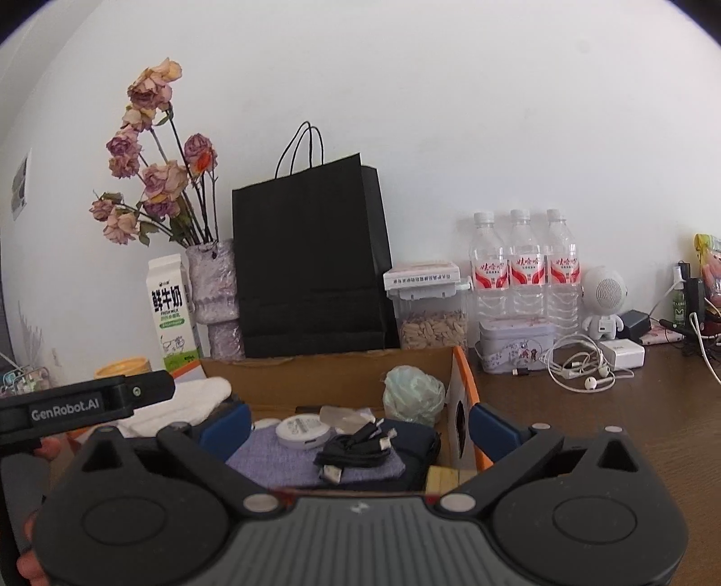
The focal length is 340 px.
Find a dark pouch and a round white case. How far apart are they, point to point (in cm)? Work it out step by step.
Dark pouch: pixel (417, 444), depth: about 23.3 cm
Round white case: pixel (303, 431), depth: about 23.2 cm
Offset across the image: about 8.4 cm
Depth offset = 23.3 - 23.2 = 0.1 cm
Distance = sqrt(offset across the image^2 + depth offset^2) = sqrt(8.4^2 + 0.1^2) = 8.4 cm
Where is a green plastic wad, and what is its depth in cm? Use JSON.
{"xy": [412, 395], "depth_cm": 29.7}
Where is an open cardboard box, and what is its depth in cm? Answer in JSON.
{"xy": [334, 374], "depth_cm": 37.4}
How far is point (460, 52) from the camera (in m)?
0.45
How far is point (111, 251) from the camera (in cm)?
80.3
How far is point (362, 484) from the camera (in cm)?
17.7
